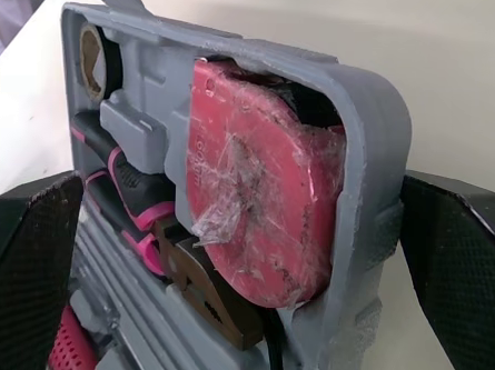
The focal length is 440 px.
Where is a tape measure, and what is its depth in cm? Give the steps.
Position in the image: (257, 182)
Opposite edges: (254, 303), (271, 87)
Span in the image = sqrt((271 - 254)^2 + (303 - 87)^2) = 217 px
Real span: about 5.1 cm
Distance from the camera = focal length * real span / span in the image = 440 * 5.1 / 217 = 10.3 cm
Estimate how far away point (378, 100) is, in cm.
7.6
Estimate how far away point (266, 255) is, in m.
0.10
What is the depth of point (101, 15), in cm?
17.5
